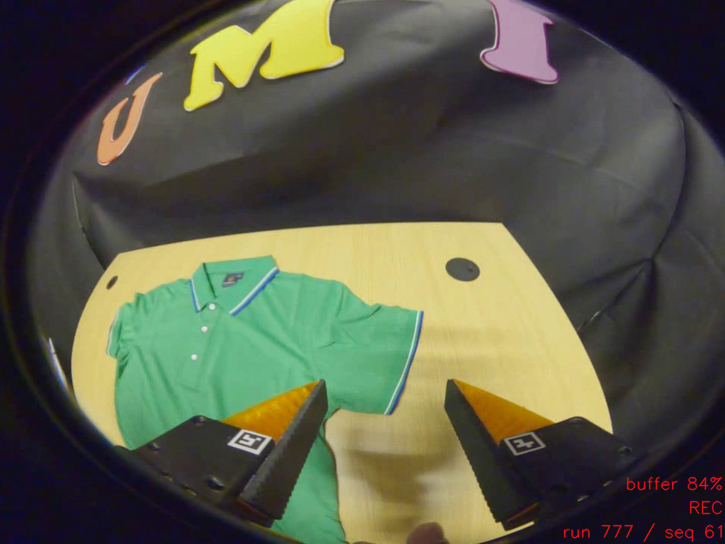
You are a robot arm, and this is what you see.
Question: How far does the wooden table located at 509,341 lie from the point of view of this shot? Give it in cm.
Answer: 23.9 centimetres.

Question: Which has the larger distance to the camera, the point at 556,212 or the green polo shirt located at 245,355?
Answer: The point at 556,212.

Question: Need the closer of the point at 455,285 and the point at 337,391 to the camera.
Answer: The point at 337,391.

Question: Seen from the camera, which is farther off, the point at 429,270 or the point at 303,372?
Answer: The point at 429,270.

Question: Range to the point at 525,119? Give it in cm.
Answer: 26.4 centimetres.

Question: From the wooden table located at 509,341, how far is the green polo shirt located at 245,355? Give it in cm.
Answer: 31.3 centimetres.

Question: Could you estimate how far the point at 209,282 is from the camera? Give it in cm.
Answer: 35.6 centimetres.

